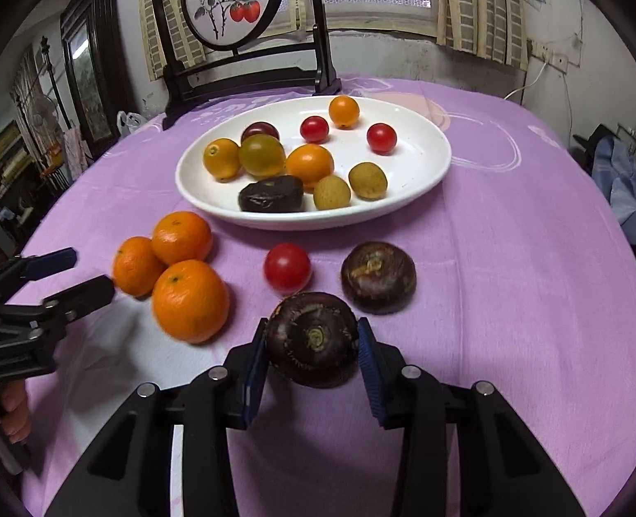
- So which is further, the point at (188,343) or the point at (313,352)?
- The point at (188,343)
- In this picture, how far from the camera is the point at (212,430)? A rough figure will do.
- Roughly 5 centimeters
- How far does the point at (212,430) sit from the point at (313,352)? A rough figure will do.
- Roughly 6 centimeters
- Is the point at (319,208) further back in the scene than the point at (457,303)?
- Yes
